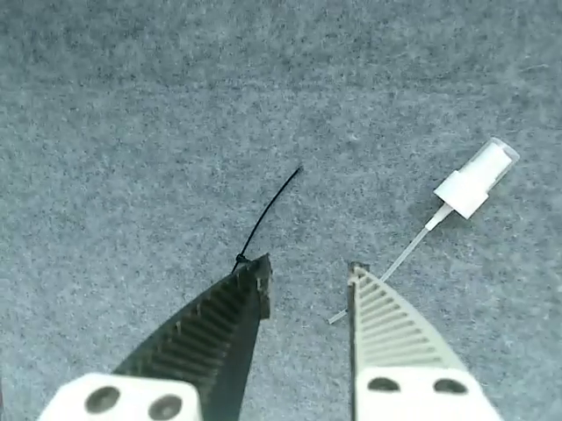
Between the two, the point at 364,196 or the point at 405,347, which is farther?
the point at 364,196

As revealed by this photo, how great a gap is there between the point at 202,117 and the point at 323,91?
81 millimetres

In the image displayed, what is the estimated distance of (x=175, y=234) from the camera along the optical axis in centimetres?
28.3

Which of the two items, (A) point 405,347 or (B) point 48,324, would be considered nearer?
(A) point 405,347

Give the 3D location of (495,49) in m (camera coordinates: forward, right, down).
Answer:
(0.205, 0.111, -0.083)

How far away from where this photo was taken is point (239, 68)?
0.804 ft

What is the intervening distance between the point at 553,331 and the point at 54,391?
384 millimetres

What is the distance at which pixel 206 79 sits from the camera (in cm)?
25.2

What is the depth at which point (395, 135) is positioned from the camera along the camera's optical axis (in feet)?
0.747

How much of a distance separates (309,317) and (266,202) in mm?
83

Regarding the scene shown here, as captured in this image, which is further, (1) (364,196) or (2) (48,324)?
(2) (48,324)

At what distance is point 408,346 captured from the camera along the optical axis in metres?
0.089

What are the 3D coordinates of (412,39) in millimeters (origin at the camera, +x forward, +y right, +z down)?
(215, 71, -92)

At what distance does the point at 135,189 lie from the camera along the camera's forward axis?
0.285 m

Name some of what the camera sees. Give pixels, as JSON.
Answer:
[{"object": "black cable tie", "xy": [265, 212]}]

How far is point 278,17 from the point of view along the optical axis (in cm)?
23.2

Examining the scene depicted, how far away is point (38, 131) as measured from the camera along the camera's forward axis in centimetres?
29.9

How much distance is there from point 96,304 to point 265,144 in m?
0.192
